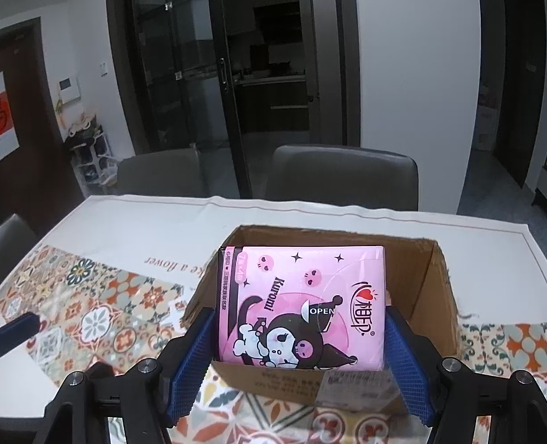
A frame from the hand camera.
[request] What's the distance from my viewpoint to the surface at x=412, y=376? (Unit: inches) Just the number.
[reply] 2.8
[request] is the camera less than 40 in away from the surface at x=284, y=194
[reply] yes
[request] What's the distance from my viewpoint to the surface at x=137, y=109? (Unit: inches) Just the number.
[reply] 67.0
